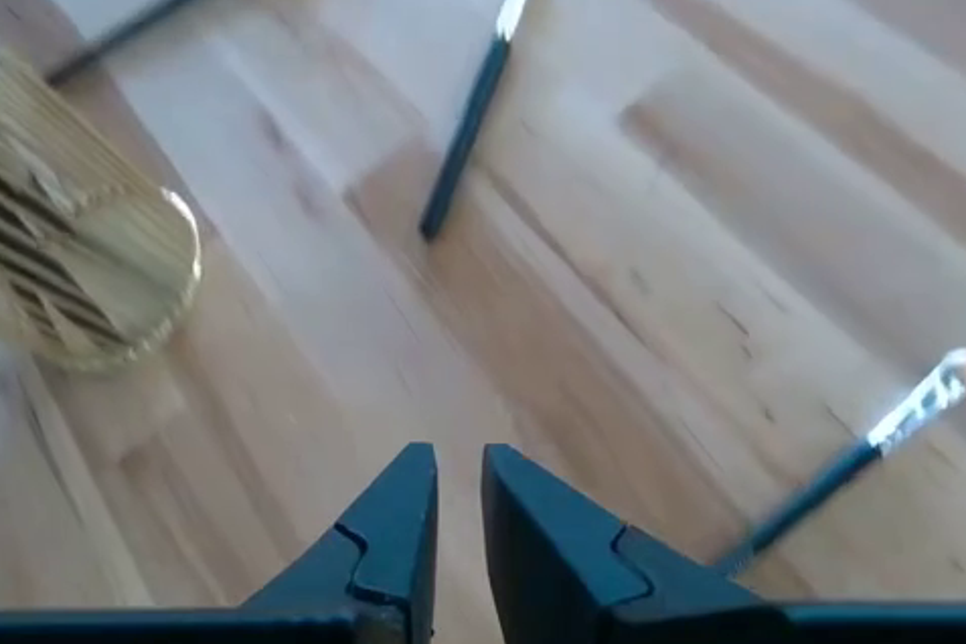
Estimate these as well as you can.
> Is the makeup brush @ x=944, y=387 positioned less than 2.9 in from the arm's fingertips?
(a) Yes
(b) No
b
